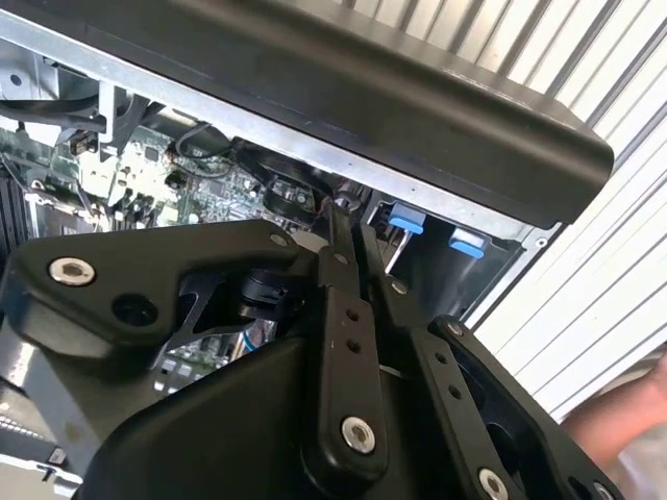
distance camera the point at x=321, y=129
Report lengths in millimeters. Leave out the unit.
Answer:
162
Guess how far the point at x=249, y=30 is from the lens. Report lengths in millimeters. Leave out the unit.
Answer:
146
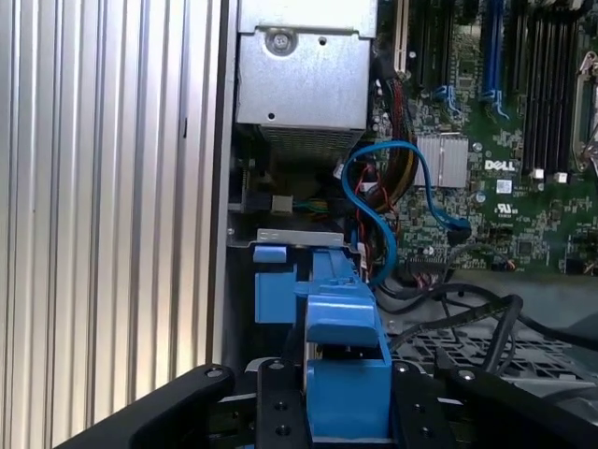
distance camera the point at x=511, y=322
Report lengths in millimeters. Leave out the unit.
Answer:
160
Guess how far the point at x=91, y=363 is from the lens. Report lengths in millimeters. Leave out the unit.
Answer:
345
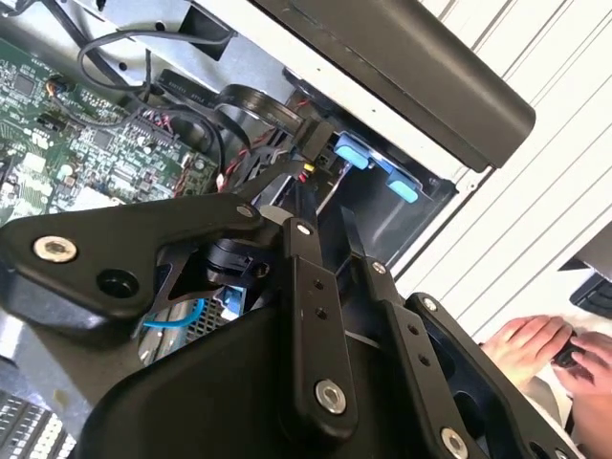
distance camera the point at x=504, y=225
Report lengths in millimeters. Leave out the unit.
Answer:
387
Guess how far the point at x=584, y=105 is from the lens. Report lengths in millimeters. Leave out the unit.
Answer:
332
